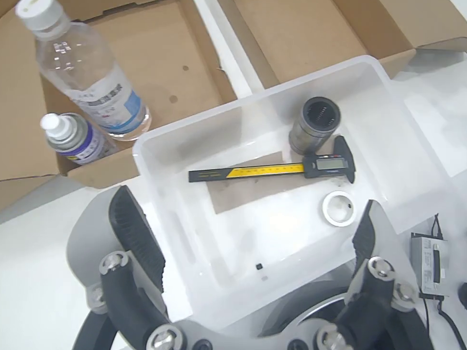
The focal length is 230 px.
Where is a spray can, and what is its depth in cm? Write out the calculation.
Location: (74, 139)
Edge pixels: (62, 155), (89, 122)
Apparent span = √((89 - 62)² + (155 - 122)²) = 43 px
Physical span ≈ 4.2 cm
Depth = focal length · physical span / apparent span = 230 · 4.2 / 43 = 22.5 cm
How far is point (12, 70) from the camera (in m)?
0.281
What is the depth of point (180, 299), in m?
0.284
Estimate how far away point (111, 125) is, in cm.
27.3
